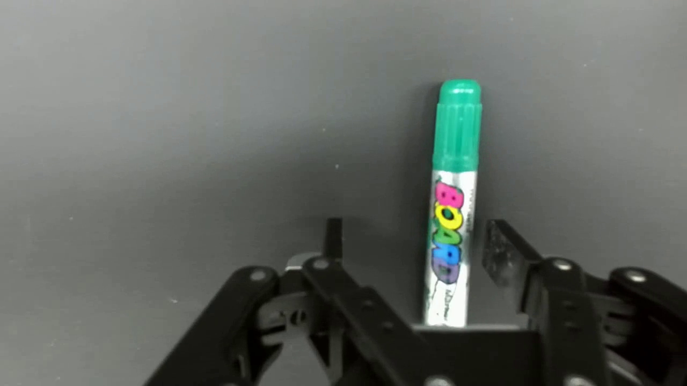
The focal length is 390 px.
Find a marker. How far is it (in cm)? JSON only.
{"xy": [459, 108], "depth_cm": 14.8}
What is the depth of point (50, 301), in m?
0.190
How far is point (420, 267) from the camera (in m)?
0.184
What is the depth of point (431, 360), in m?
0.075
